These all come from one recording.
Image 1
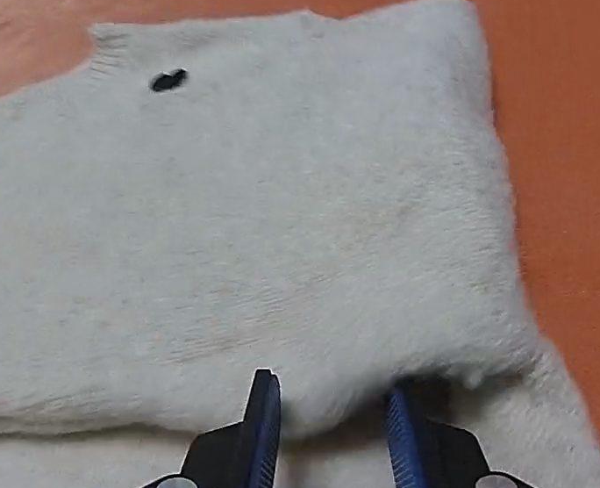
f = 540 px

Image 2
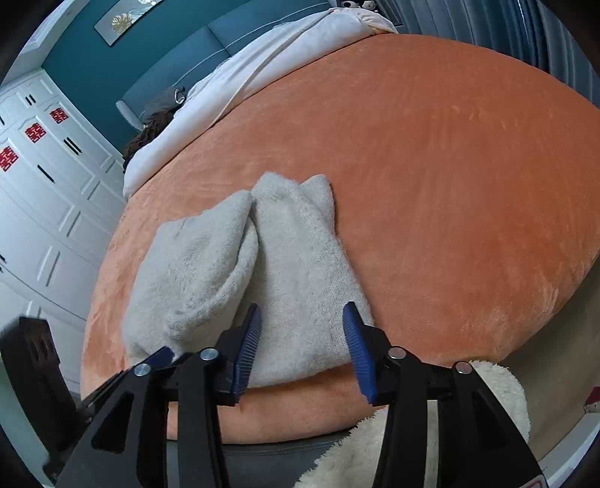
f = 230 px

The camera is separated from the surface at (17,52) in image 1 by 36.4 cm.
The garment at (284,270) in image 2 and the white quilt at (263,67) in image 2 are 105.3 cm apart.
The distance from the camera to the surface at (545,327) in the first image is 13.6 cm.
